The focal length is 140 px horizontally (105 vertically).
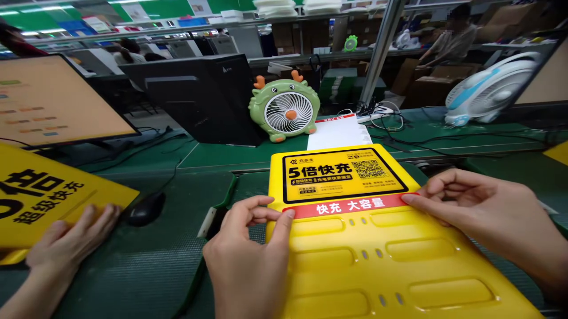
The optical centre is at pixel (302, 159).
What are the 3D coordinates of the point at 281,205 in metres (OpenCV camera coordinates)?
(-0.030, 0.088, 0.204)

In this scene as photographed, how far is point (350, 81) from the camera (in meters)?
1.780

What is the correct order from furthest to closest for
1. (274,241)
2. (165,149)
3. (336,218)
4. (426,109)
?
(426,109) > (165,149) > (336,218) > (274,241)

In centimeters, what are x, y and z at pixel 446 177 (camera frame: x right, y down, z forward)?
(17.0, 2.9, 16.7)

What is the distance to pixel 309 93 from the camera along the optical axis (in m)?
0.493

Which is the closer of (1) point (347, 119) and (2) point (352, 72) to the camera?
(1) point (347, 119)

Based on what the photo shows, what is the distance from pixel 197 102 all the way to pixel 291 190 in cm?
49.7

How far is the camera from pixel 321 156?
0.277 meters

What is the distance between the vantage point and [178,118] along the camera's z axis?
0.515 metres

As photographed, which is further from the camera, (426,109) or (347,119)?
(426,109)

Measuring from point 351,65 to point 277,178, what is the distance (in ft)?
8.502

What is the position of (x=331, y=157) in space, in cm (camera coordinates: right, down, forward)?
(5.7, -0.5, 27.4)

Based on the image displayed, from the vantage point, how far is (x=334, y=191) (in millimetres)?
215

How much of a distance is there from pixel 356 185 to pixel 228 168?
442mm

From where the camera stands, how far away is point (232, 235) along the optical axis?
4.74 inches

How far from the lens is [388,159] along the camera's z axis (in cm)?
26.0

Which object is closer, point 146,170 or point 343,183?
point 343,183

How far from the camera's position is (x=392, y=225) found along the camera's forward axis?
170mm

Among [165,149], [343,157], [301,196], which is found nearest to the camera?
[301,196]

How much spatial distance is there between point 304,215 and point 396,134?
602 mm

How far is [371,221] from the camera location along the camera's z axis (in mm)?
176

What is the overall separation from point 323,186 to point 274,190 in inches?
3.08

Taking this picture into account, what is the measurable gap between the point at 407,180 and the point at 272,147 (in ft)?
1.569
